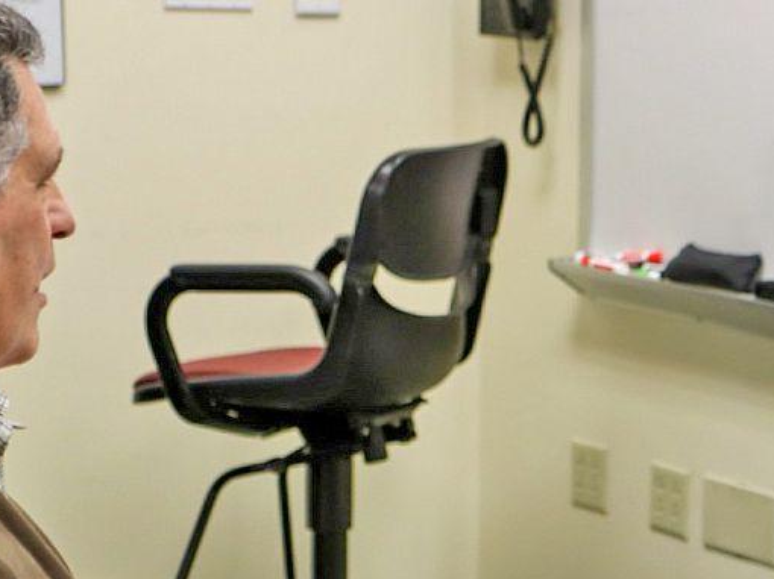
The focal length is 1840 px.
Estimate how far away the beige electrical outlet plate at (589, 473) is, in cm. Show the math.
Opposite edges: (589, 443), (588, 512)
Physical size ≈ 14.1 cm
Apparent size = sqrt((589 - 588)^2 + (512 - 443)^2) = 69 px
Depth = focal length * physical size / apparent size = 1840 * 14.1 / 69 = 376.0 cm
